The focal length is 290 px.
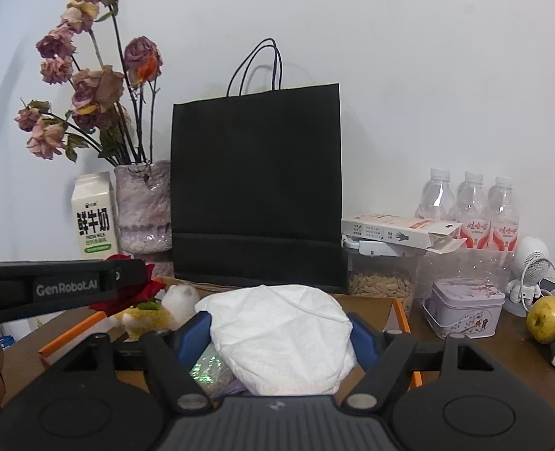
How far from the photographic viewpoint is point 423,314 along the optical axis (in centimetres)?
38.3

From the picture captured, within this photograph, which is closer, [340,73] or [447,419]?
[447,419]

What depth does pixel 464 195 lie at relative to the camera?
0.39 meters

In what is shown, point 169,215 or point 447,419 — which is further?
point 169,215

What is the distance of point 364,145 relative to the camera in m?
0.44

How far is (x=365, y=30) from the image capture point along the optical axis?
0.39 metres

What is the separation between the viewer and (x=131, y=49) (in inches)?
11.80

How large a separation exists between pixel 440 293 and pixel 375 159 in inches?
8.96

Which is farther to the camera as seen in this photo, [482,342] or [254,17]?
[254,17]

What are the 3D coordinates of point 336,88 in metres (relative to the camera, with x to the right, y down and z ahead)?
(0.070, -0.166, 0.314)

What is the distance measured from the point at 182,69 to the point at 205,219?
0.32 m

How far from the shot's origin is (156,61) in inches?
10.77

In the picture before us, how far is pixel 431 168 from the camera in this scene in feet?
1.36

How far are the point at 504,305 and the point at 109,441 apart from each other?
1.804 ft

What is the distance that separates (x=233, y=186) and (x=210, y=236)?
8.1cm

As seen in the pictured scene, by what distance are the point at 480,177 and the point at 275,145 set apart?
0.32 m

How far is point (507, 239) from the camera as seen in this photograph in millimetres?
348

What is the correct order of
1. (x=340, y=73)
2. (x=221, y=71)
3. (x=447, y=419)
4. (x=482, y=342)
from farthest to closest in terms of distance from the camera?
(x=221, y=71) > (x=340, y=73) > (x=482, y=342) > (x=447, y=419)

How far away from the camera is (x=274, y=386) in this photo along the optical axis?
3.74 inches

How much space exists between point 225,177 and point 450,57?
1.402 feet

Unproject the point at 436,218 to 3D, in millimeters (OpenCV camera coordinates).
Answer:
(241, -15, 390)

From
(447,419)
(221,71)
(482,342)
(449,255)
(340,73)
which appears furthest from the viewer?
(221,71)

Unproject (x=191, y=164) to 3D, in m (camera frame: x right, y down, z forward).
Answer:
(-0.122, -0.088, 0.395)
